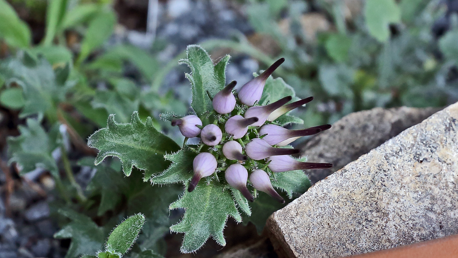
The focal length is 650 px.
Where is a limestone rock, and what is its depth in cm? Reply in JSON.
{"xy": [358, 136], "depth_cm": 20.3}
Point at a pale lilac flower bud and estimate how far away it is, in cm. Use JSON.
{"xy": [287, 134], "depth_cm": 15.6}
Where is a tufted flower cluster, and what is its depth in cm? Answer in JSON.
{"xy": [247, 137], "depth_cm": 15.9}
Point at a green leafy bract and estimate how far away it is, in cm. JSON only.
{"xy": [134, 145], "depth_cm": 17.1}
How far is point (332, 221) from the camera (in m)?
0.175
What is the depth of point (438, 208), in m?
0.176
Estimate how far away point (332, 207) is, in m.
0.176
